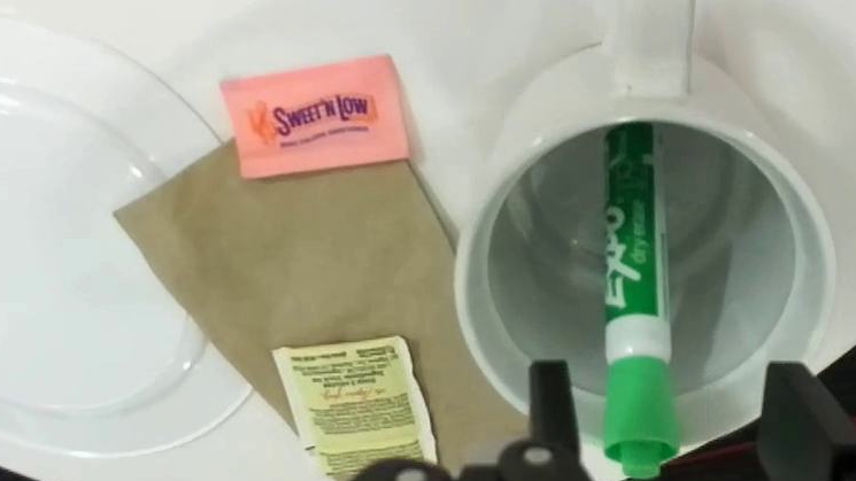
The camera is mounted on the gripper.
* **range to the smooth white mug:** 261mm
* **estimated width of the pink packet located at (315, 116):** 35mm
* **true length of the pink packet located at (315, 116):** 61mm
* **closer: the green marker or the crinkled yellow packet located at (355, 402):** The green marker
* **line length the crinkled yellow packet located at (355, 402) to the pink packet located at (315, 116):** 117mm
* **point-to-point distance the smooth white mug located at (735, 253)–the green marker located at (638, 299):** 57mm
